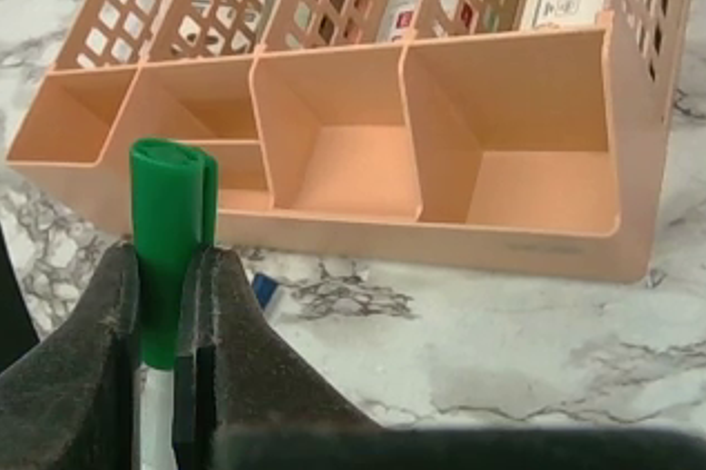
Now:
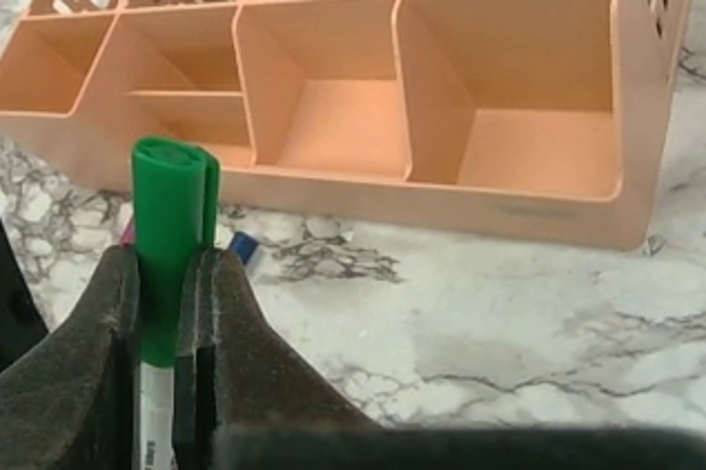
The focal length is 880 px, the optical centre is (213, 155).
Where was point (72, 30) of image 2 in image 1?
[96, 83]
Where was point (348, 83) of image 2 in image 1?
[360, 129]
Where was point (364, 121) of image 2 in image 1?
[376, 165]
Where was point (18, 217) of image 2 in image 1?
[46, 263]
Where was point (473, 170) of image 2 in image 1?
[481, 209]
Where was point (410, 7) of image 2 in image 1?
[416, 57]
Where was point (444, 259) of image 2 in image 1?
[456, 295]
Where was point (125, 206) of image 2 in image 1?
hidden
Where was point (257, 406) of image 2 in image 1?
on the gripper
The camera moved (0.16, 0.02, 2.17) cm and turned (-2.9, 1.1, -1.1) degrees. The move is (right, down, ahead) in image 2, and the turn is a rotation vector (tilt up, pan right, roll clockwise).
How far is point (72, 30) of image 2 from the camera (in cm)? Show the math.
Match in image 1: (96, 83)
Lens distortion: small
Without the rotation = (96, 83) rotated by (2.9, -1.1, 1.1) degrees = (80, 35)
Disparity in x = 80 - 72 = 8 px, too small to triangulate
Estimated depth ~ 48.6 cm
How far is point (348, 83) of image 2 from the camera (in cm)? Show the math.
Match in image 1: (360, 129)
Lens distortion: small
Without the rotation = (360, 129) rotated by (2.9, -1.1, 1.1) degrees = (344, 87)
Disparity in x = 344 - 348 = -4 px, too small to triangulate
Estimated depth ~ 42.1 cm
